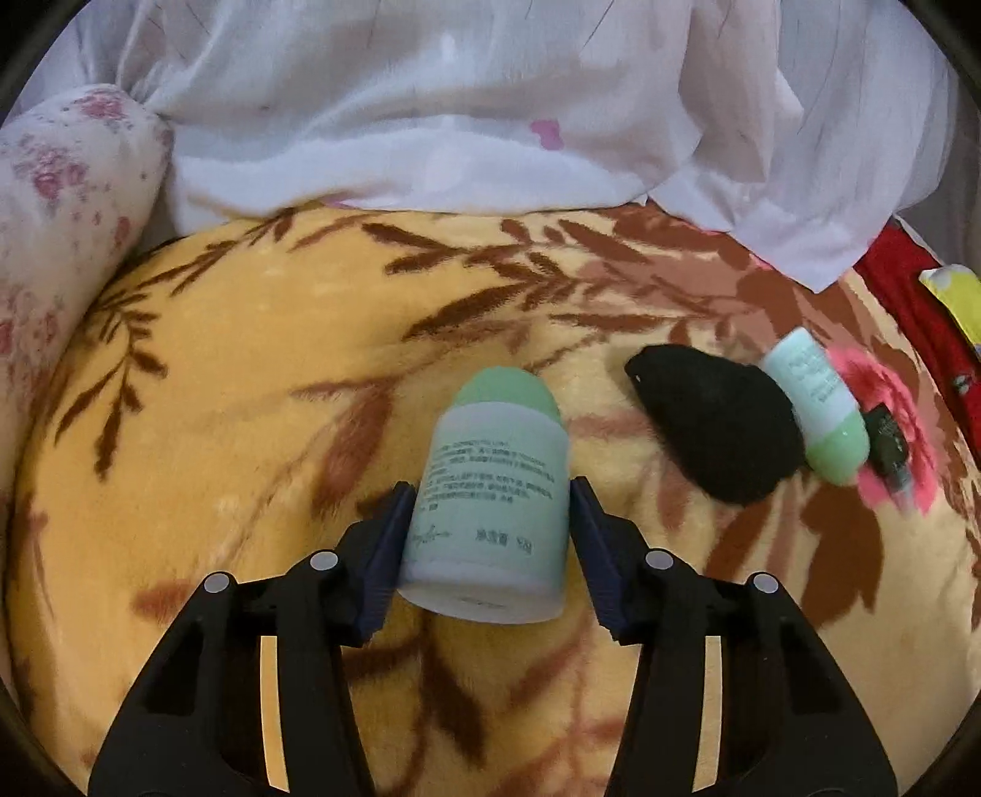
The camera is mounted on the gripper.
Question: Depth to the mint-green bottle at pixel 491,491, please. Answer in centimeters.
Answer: 9.4 centimeters

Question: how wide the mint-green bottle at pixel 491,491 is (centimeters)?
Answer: 4.3 centimeters

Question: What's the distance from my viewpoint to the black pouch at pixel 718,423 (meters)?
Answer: 0.124 meters

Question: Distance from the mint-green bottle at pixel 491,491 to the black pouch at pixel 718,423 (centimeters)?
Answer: 9.1 centimeters

